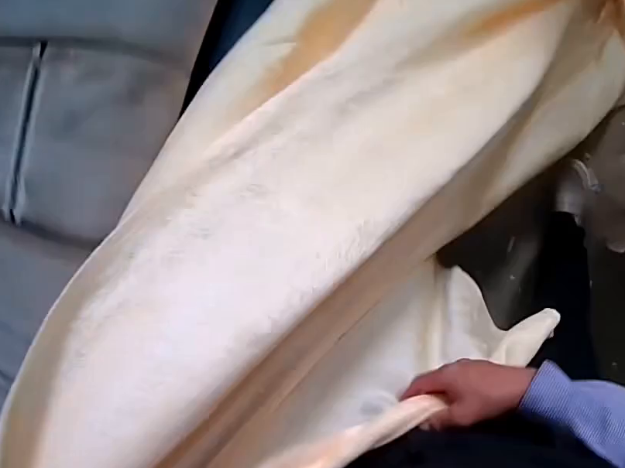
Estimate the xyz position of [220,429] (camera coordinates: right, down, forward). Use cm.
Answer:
(-7.3, 13.3, 31.7)

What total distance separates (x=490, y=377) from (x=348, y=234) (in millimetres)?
178

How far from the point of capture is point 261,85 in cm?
41.7

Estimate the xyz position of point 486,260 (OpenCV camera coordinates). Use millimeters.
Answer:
(438, 67, 1142)

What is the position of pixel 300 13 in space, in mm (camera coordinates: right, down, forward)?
(-28, -226, 461)

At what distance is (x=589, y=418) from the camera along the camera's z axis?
0.310m

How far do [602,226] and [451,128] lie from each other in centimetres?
77.3

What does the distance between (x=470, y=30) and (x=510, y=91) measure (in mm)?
98

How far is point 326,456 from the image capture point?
15.39 inches

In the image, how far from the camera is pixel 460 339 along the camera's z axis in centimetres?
55.7

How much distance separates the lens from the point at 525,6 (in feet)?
1.934

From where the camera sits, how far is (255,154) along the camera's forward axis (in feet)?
1.162

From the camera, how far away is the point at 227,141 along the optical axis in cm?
34.3

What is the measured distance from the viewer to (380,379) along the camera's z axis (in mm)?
496

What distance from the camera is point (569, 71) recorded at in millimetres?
884
